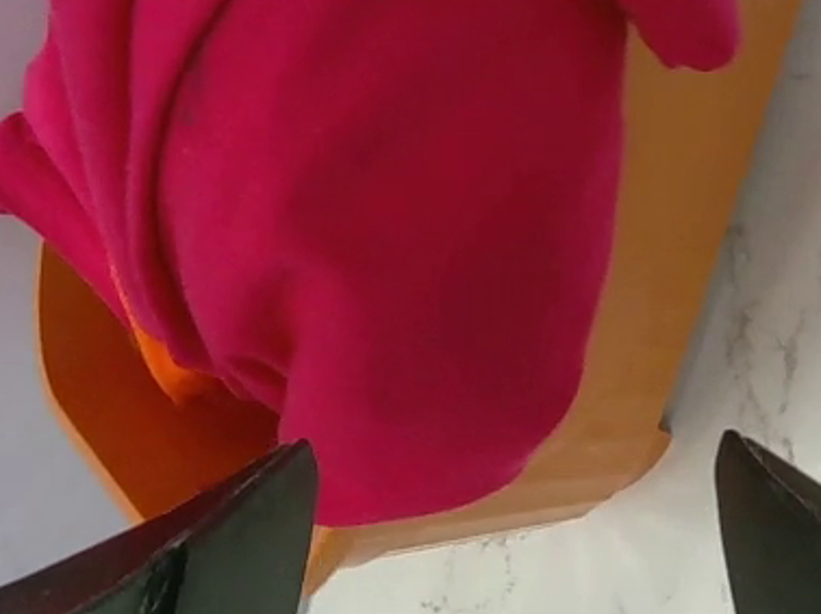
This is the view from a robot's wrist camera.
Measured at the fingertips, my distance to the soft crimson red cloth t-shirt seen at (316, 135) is 65 millimetres.
